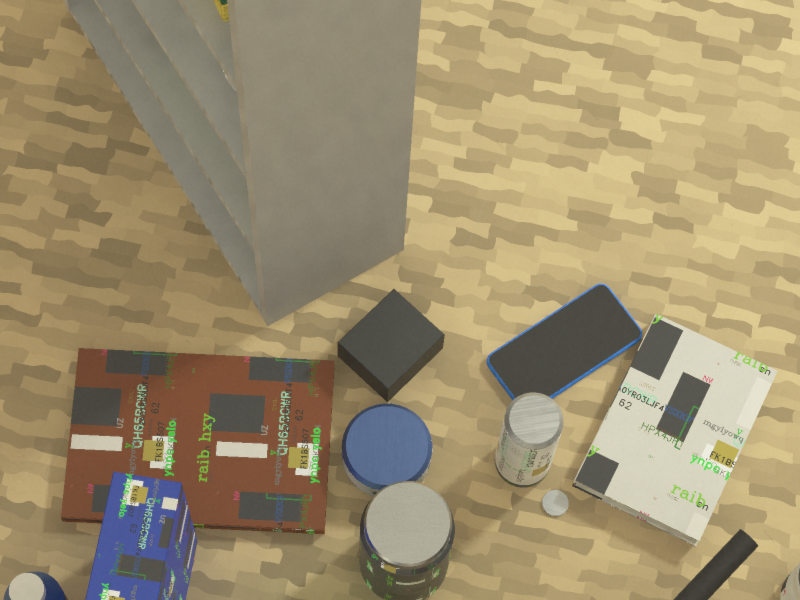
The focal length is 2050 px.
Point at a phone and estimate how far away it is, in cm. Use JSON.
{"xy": [565, 345], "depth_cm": 198.3}
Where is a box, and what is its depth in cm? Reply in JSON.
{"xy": [390, 345], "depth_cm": 194.4}
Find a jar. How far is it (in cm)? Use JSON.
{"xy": [405, 541], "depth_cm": 177.4}
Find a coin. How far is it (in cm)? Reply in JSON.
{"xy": [555, 503], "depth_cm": 193.3}
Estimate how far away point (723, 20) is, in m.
2.124
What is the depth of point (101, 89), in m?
2.078
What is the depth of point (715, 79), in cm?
210.0
